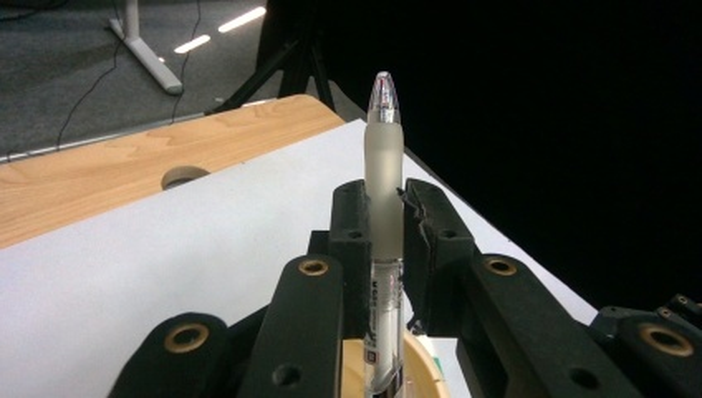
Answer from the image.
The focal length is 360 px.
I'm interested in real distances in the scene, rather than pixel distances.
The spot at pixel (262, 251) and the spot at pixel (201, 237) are 0.050 metres apart.
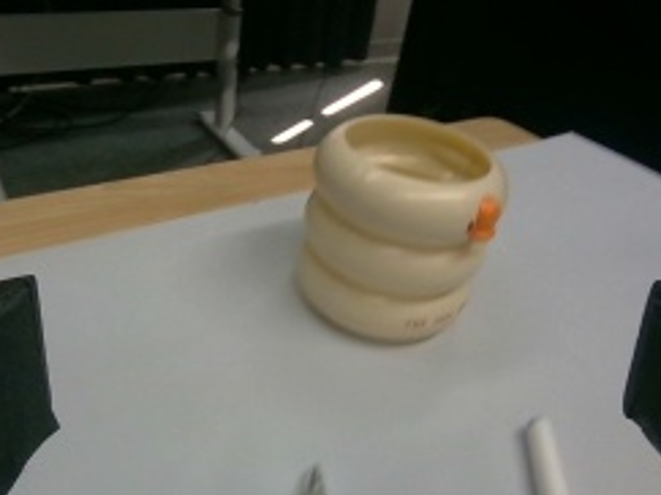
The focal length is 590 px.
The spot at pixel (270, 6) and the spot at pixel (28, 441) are 2.517 metres apart.
